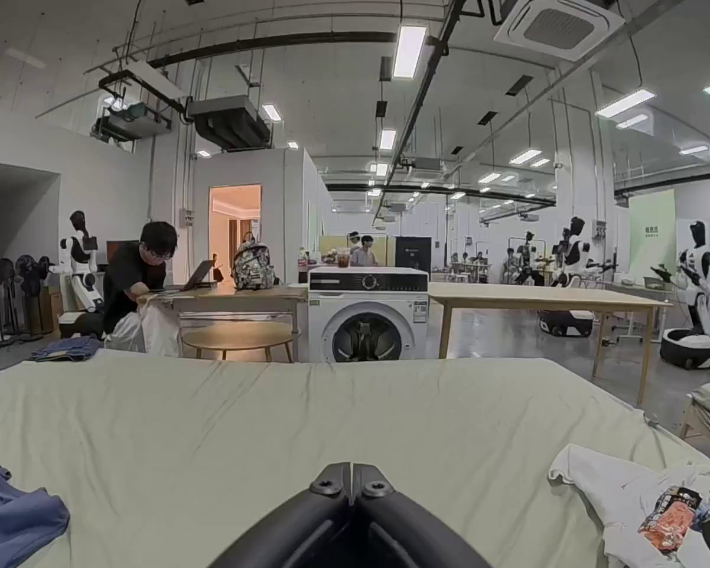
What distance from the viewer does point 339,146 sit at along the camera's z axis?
872.7 centimetres

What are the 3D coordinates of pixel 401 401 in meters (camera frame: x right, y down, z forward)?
(0.116, 0.288, 0.790)

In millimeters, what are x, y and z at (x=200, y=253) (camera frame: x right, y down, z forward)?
(-3218, -701, 6555)

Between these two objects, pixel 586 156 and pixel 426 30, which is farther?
pixel 586 156

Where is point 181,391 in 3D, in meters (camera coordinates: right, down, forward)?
(-0.470, 0.282, 0.796)

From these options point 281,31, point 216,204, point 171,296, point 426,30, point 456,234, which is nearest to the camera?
point 171,296

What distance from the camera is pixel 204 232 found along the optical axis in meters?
6.540

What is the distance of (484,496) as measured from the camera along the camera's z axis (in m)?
0.423

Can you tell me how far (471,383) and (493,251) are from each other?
747.0 cm

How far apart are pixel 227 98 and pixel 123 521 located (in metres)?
6.027

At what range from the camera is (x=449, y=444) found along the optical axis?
0.580 meters

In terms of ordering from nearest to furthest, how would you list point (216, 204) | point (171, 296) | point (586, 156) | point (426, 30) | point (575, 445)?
point (575, 445) → point (171, 296) → point (426, 30) → point (586, 156) → point (216, 204)

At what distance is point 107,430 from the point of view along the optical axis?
0.547 m

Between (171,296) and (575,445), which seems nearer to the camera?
(575,445)

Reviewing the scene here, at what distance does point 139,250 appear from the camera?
1702 millimetres

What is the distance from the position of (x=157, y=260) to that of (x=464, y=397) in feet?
5.687

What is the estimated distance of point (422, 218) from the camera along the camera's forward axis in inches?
328.73

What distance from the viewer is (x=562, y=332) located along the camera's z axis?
3756mm

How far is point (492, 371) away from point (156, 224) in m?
1.828

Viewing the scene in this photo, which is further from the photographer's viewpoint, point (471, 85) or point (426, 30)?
point (471, 85)

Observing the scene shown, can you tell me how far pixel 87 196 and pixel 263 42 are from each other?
3656 millimetres

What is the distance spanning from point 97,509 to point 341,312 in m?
1.356

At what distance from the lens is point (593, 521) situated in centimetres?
31.9
